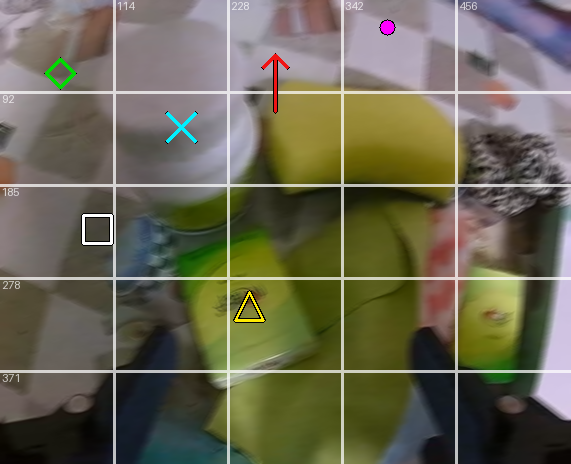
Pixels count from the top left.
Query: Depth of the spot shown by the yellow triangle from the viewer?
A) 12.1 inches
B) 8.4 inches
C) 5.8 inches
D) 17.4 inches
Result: C
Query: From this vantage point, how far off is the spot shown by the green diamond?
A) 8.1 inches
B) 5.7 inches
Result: A
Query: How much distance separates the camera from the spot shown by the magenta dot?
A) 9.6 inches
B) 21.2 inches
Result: A
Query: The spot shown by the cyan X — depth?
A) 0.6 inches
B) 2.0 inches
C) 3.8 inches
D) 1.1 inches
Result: C
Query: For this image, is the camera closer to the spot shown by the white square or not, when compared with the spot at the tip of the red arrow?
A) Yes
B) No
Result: A
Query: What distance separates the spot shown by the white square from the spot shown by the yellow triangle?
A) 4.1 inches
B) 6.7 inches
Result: A
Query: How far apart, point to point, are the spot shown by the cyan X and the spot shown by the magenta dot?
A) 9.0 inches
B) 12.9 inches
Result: A
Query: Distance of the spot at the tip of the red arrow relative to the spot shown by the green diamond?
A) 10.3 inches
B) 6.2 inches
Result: B
